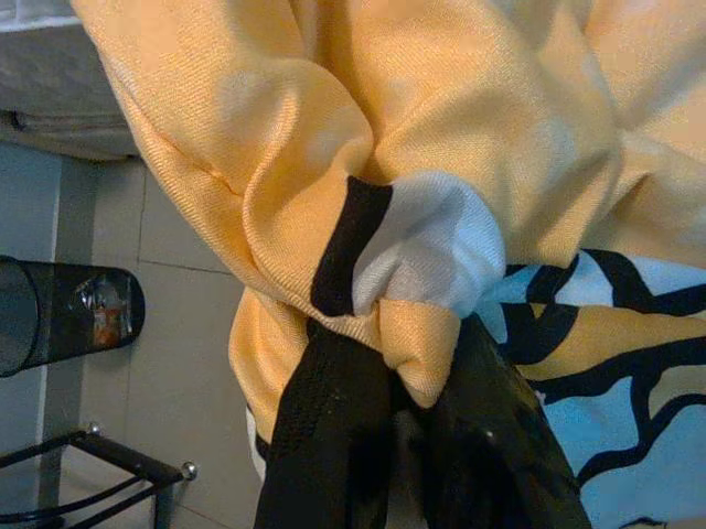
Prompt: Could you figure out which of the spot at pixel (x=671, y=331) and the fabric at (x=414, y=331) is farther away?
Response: spot at pixel (x=671, y=331)

